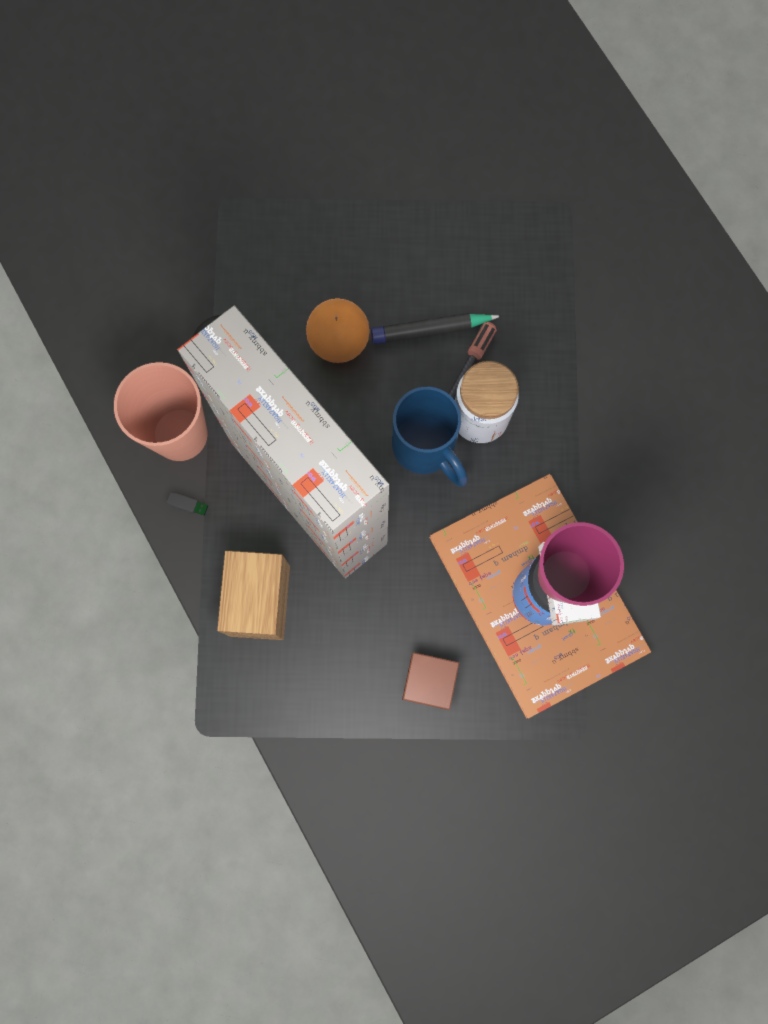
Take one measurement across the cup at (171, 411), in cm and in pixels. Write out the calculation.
Real span ~ 9.8 cm
Edges: (120, 384), (206, 431)
Span in the image = sqrt((206 - 120)**2 + (431 - 384)**2) = 98 px
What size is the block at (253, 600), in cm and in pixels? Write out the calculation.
Real span ~ 8.2 cm
Edges: (250, 637), (257, 553)
Span in the image = sqrt((257 - 250)**2 + (637 - 553)**2) = 84 px
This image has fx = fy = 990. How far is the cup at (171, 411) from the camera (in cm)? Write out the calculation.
Depth = focal length * real span / span in the image = 990 * 9.8 / 98 = 99.0 cm
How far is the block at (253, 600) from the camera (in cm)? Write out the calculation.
Depth = focal length * real span / span in the image = 990 * 8.2 / 84 = 96.6 cm
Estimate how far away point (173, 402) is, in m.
1.070
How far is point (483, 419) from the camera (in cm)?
100.3
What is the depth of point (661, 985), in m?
1.832
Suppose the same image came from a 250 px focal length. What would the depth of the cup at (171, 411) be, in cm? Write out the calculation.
Depth = focal length * real span / span in the image = 250 * 9.8 / 98 = 25.0 cm
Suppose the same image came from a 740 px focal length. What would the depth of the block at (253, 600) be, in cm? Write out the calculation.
Depth = focal length * real span / span in the image = 740 * 8.2 / 84 = 72.2 cm
